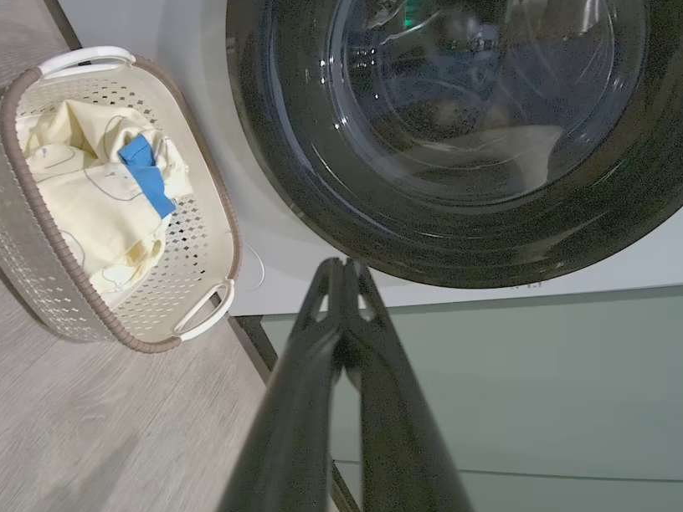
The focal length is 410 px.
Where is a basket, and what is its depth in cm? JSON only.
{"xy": [154, 320], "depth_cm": 46.5}
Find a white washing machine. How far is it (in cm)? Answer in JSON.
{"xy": [530, 107], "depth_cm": 41.5}
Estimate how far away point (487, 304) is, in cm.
53.3
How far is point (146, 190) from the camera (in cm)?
40.4
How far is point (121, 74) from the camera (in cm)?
44.4
